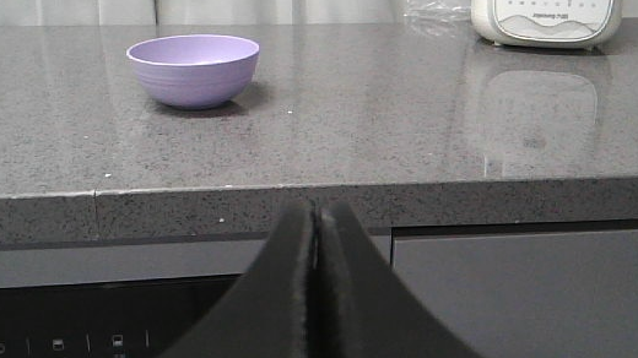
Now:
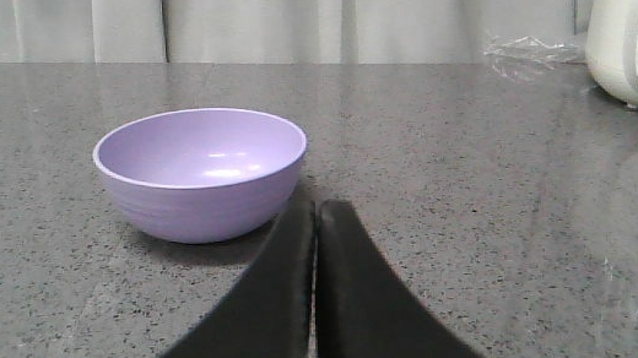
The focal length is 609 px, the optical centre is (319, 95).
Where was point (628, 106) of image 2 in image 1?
[495, 44]
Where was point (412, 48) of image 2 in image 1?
[348, 12]
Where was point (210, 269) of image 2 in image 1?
[201, 119]
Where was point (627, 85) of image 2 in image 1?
[490, 27]
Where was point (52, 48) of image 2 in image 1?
[65, 14]
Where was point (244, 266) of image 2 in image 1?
[222, 117]
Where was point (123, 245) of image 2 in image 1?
[146, 111]
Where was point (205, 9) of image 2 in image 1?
out of view
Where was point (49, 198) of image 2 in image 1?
[92, 93]
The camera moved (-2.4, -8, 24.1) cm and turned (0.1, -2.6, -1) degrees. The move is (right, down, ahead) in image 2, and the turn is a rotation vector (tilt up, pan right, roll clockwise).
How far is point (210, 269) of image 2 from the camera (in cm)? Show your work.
Match in image 1: (201, 119)
Lens distortion: small
Corrected for the turn = (201, 119) rotated by (-0.1, 2.6, 1) degrees = (229, 118)
Disparity in y = 118 - 269 = -151 px
Pixels from centre = 118 - 95 = 23 px
Depth = (focal length * move down - pixels from centre * move ahead) / disparity = (609 * (-8) - 23 * 24.1) / (-151) = (-4872 - 554.3) / (-151) = -5426.3 / (-151) = 35.9 cm
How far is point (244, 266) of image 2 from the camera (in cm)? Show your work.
Match in image 1: (222, 117)
Lens distortion: small
Corrected for the turn = (222, 117) rotated by (-0.1, 2.6, 1) degrees = (250, 116)
Disparity in y = 116 - 266 = -150 px
Pixels from centre = 116 - 95 = 21 px
Depth = (focal length * move down - pixels from centre * move ahead) / disparity = (609 * (-8) - 21 * 24.1) / (-150) = (-4872 - 506.1) / (-150) = -5378.1 / (-150) = 35.9 cm
